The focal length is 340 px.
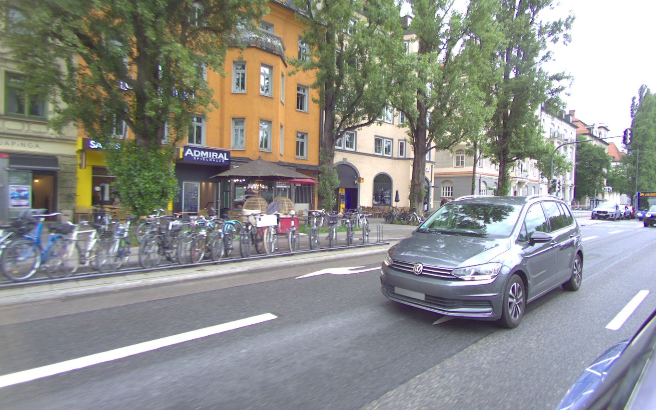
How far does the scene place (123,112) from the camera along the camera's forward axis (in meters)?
10.6

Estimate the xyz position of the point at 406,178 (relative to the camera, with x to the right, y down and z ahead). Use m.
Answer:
(7.30, -2.39, 31.60)

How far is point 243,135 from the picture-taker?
20.6m

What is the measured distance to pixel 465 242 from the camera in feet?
14.6

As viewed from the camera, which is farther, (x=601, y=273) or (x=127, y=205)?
(x=127, y=205)

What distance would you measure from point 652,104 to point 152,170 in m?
93.3

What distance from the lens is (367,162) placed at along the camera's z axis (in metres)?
29.0

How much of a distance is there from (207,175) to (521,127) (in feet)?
76.8

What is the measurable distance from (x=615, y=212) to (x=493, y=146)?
54.1 ft

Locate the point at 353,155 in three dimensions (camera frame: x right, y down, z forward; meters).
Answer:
(2.11, -3.93, 27.88)

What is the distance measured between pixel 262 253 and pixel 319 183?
840 centimetres

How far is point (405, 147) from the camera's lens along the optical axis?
3166 cm

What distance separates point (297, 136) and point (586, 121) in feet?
271

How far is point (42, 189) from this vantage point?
21176mm

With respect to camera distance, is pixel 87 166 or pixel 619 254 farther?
pixel 87 166

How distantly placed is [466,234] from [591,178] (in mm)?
83214

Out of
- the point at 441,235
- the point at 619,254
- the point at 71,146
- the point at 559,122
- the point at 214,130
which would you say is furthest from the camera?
the point at 559,122

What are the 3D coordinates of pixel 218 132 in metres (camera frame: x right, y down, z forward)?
(-6.61, -4.25, 20.46)

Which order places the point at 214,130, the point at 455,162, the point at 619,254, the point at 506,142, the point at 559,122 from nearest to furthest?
1. the point at 619,254
2. the point at 214,130
3. the point at 506,142
4. the point at 455,162
5. the point at 559,122

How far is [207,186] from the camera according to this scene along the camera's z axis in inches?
881

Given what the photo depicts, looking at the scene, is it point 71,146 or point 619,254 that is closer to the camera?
point 619,254

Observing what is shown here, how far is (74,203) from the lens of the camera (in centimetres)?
1589

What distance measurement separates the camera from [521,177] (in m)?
48.6
